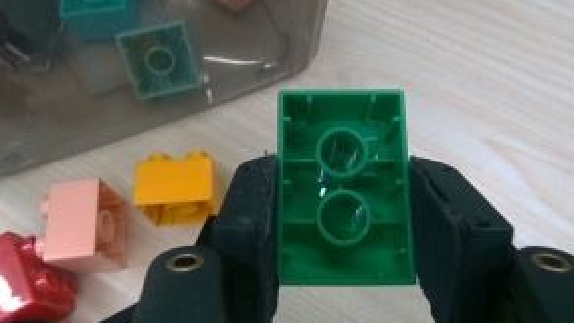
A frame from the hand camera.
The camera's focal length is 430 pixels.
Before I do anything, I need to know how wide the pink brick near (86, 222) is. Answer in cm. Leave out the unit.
3.3

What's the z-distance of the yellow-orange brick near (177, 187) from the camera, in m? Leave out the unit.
0.171

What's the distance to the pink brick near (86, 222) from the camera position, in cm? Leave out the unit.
16.5

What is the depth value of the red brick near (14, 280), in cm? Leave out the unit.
15.6

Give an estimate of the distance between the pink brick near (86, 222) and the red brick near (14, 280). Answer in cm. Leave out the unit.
3.1

